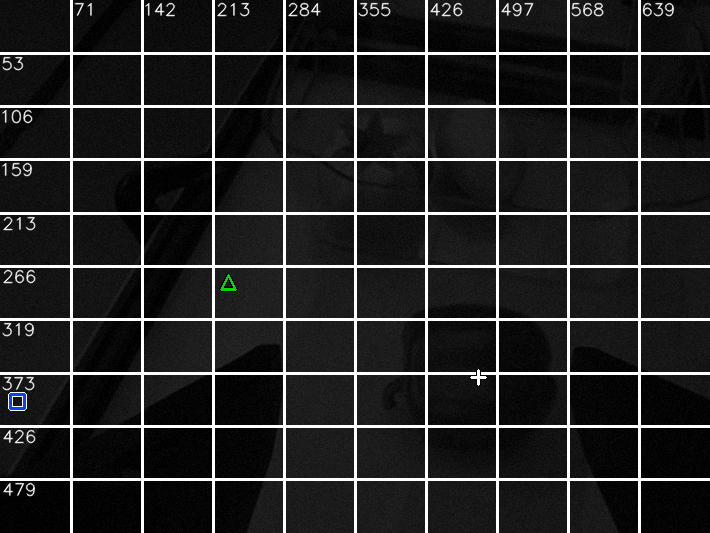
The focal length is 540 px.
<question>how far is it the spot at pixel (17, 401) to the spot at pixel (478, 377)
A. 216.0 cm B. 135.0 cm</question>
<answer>B</answer>
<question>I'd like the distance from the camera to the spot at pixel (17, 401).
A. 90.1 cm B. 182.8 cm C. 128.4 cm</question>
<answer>C</answer>
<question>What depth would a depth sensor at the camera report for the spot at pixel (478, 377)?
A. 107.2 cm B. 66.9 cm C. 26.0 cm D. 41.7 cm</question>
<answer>C</answer>
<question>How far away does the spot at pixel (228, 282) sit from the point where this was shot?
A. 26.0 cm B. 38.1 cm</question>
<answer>B</answer>
